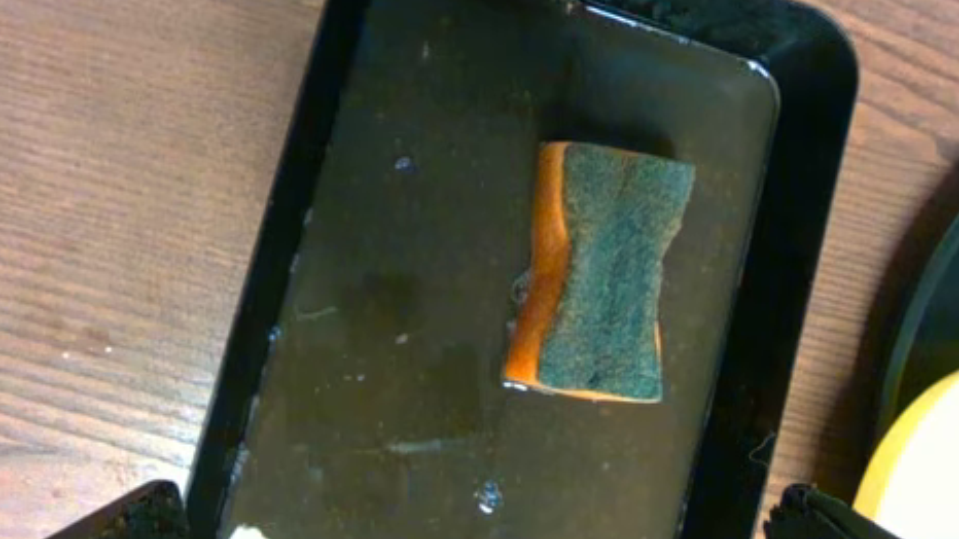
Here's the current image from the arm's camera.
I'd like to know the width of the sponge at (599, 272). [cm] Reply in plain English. The physical width of the sponge at (599, 272) comes out to 4.7 cm.
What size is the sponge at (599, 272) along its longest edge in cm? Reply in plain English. The maximum extent of the sponge at (599, 272) is roughly 8.9 cm.
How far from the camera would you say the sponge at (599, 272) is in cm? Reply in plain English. The distance from the camera to the sponge at (599, 272) is 23.2 cm.
